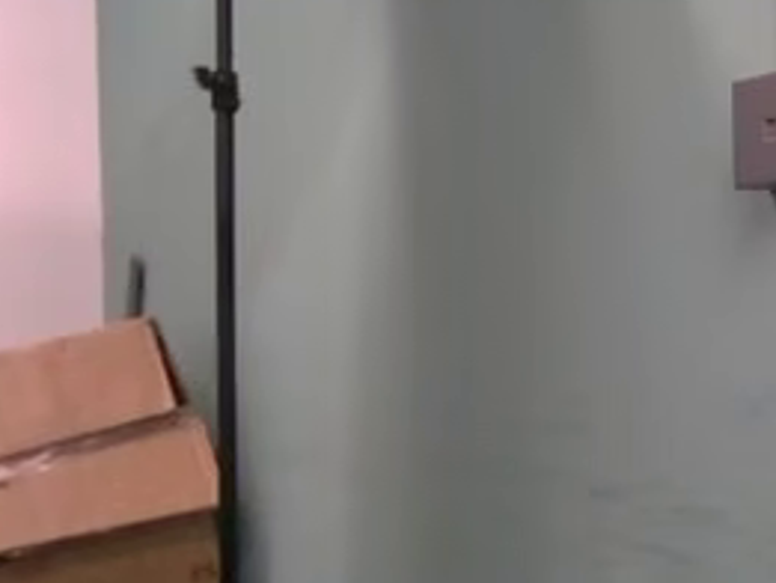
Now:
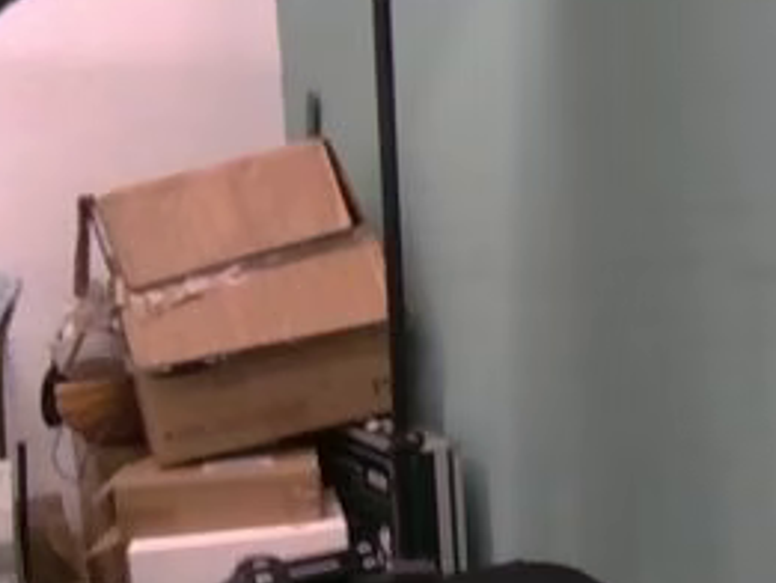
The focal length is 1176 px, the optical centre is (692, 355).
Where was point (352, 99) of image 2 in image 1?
[179, 270]
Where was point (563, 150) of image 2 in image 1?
[403, 352]
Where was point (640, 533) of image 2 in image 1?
out of view
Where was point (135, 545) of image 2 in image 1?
out of view
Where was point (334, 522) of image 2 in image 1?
out of view
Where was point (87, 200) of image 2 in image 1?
out of view
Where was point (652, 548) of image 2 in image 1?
out of view
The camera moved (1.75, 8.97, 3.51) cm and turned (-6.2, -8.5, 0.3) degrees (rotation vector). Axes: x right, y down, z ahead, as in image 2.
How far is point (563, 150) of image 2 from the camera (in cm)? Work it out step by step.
In image 1: (403, 352)
Lens distortion: small
Without the rotation = (403, 352) rotated by (6.2, 8.5, -0.3) degrees = (581, 227)
Parallax in y = 227 - 150 = 77 px
Pixels from centre = 227 - 355 = -128 px
Depth = (focal length * move down - pixels from centre * move ahead) / parallax = (1176 * 8.97 - (-128) * 3.51) / 77 = (10548.72 - (-449.28)) / 77 = 10998 / 77 = 142.8 cm
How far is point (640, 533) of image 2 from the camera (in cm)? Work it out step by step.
In image 1: out of view, so can't triangulate
Depth by eye: about 136.1 cm
